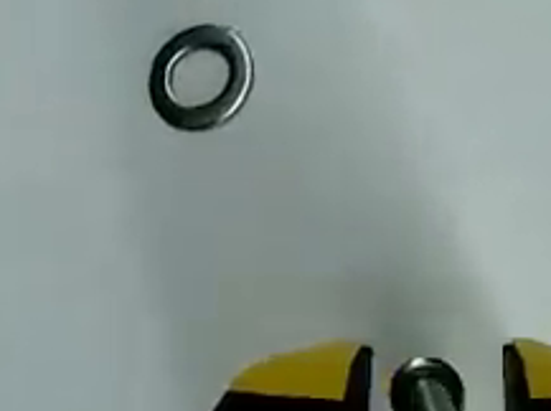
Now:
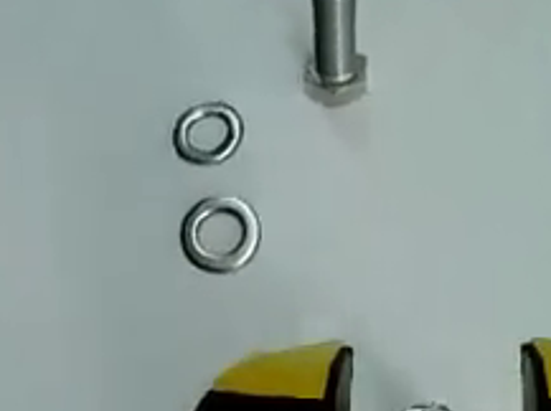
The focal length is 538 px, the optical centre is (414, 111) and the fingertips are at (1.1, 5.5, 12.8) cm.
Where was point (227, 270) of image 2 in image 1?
[204, 125]
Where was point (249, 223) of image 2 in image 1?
[241, 66]
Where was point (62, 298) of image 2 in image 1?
[12, 151]
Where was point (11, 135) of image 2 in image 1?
out of view
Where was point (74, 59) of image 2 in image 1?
out of view
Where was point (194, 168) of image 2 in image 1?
out of view
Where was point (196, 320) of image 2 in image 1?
[157, 190]
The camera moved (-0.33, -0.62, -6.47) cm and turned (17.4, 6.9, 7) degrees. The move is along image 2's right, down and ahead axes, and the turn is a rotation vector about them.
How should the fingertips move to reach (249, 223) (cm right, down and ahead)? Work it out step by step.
Match in image 1: (241, 66)
Lens distortion: small
Corrected for the turn = (241, 66) rotated by (-17.4, -6.9, -7) degrees = (166, 261)
Shift in x = 166 - 249 = -83 px
Pixels from centre = 166 - 414 = -248 px
Depth = (focal length · move right - pixels from centre · move ahead) / shift = (538 · (-0.33) - (-248) · (-6.47)) / (-83) = (-177.54 - 1604.56) / (-83) = -1782.1 / (-83) = 21.5 cm
Right of the camera ≈ -6.9 cm
Down from the camera ≈ 4.7 cm
Offset = (right, down, depth) - fingertips = (-6.9, 4.7, 21.5) - (1.1, 5.5, 12.8) = (-8.0, -0.8, 8.7) cm
Would closing now pinch that exact spot? no
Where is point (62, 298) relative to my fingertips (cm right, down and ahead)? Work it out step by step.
Match in image 1: (12, 151)
Lens distortion: large, but it has little effect on this depth
Corrected for the turn = (12, 151) rotated by (-17.4, -6.9, -7) degrees = (-125, 406)
Shift in x = -125 - 62 = -187 px
Pixels from centre = -125 - 414 = -539 px
Depth = (focal length · move right - pixels from centre · move ahead) / shift = (538 · (-0.33) - (-539) · (-6.47)) / (-187) = (-177.54 - 3487.33) / (-187) = -3664.87 / (-187) = 19.6 cm
Right of the camera ≈ -16.1 cm
Down from the camera ≈ 8.5 cm
Offset = (right, down, depth) - fingertips = (-16.1, 8.5, 19.6) - (1.1, 5.5, 12.8) = (-17.2, 3.0, 6.8) cm
Would closing now pinch that exact spot? no
